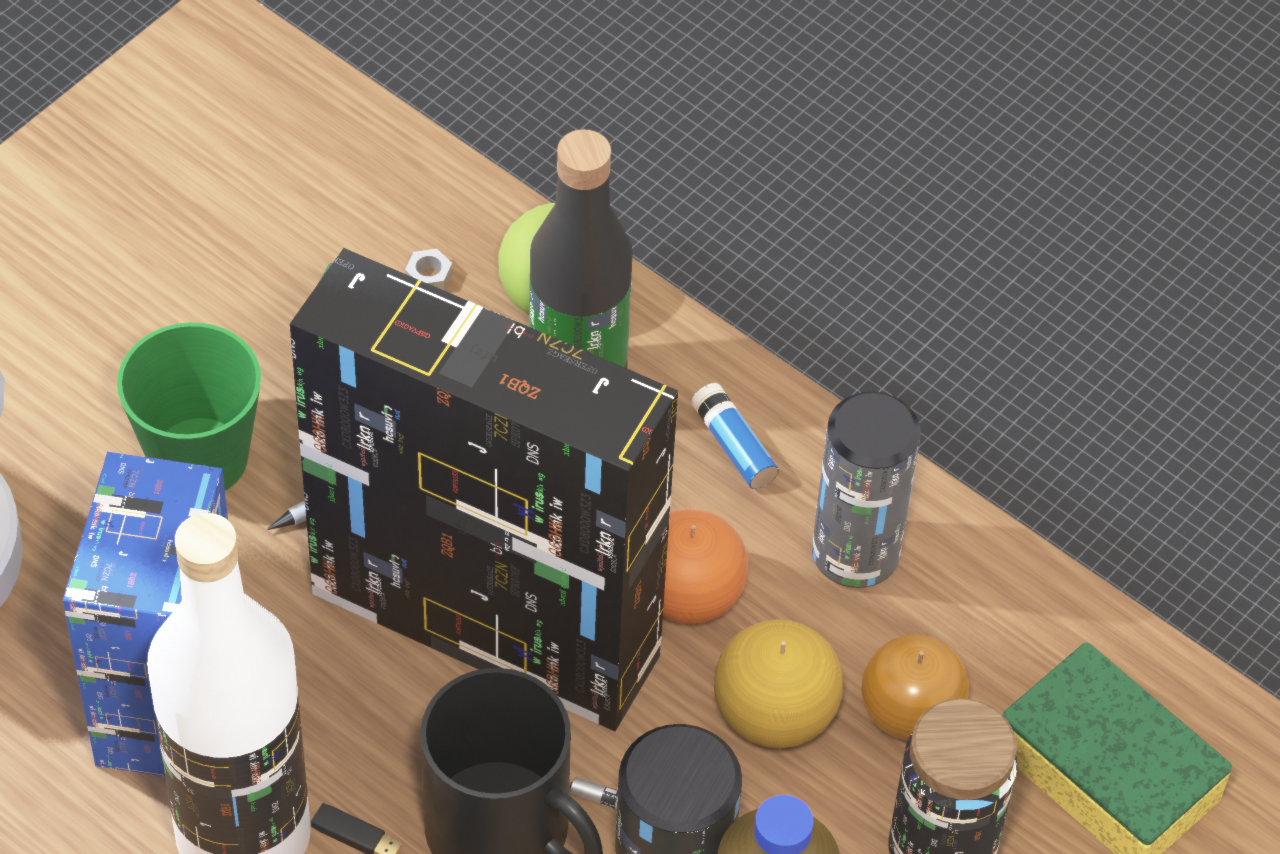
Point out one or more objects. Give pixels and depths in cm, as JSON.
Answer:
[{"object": "USB stick", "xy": [353, 831], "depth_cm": 196.8}, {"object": "box", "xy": [483, 484], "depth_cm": 187.9}]

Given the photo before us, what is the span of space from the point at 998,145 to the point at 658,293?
1028mm

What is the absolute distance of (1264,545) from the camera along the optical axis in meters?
2.927

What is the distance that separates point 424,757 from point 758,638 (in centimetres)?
21.3

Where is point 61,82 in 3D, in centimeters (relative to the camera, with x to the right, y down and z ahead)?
(-52.5, -31.2, 317.6)

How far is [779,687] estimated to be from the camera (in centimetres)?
196.7

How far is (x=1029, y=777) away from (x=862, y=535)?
0.169 m

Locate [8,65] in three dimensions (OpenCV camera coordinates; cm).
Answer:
(-57.4, -32.9, 318.5)

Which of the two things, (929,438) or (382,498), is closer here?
(382,498)

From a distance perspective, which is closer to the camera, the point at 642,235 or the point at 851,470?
the point at 851,470

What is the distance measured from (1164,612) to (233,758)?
1.235 meters

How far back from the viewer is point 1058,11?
3.262m

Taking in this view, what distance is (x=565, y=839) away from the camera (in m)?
1.976

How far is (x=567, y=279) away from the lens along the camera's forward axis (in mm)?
2024

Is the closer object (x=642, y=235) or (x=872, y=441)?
(x=872, y=441)

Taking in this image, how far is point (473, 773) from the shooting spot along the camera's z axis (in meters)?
1.997

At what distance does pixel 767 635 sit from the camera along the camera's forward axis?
1983 mm

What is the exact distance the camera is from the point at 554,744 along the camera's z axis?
6.393 ft
